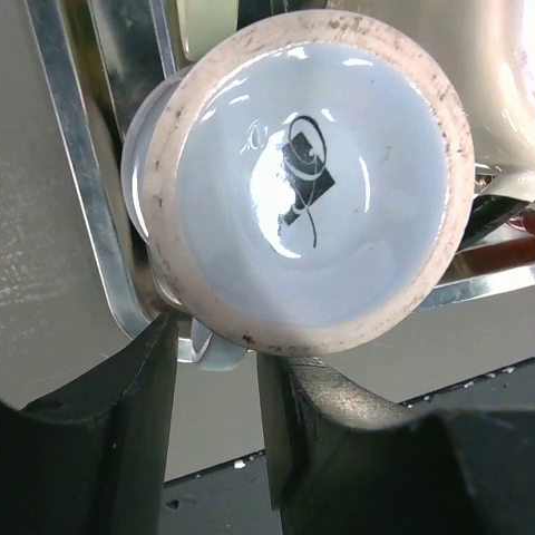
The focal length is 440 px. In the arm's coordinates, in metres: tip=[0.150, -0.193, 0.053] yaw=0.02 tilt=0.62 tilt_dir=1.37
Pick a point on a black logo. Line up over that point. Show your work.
Black logo: at (303, 151)
Spot straight below the gripper: (200, 286)
Error right in the image ~ 0.010 m
Error up in the image ~ 0.058 m
Image right, in the arm's axes = (cos(yaw), sin(yaw)) = (cos(0.02), sin(0.02)) = (1.000, 0.020)
Image up, in the arm's axes = (-sin(yaw), cos(yaw)) = (-0.020, 1.000)
Move = error right * image right + error up * image up = 0.010 * (1.000, 0.020) + 0.058 * (-0.020, 1.000) = (0.009, 0.058) m
Target = tip + move = (0.150, -0.193) + (0.009, 0.058) = (0.159, -0.135) m
Distance to move = sqrt(0.009**2 + 0.058**2) = 0.059 m
Lined up to begin with (within 0.02 m)? 0.059 >= 0.02, so no
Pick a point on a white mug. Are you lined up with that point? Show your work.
White mug: at (299, 190)
Spot straight below the gripper: (200, 286)
Error right in the image ~ 0.010 m
Error up in the image ~ 0.051 m
Image right, in the arm's axes = (cos(yaw), sin(yaw)) = (cos(0.02), sin(0.02)) = (1.000, 0.020)
Image up, in the arm's axes = (-sin(yaw), cos(yaw)) = (-0.020, 1.000)
Move = error right * image right + error up * image up = 0.010 * (1.000, 0.020) + 0.051 * (-0.020, 1.000) = (0.009, 0.051) m
Target = tip + move = (0.150, -0.193) + (0.009, 0.051) = (0.159, -0.142) m
Distance to move = sqrt(0.009**2 + 0.051**2) = 0.052 m
Lined up (within 0.02 m)? 0.052 >= 0.02, so no
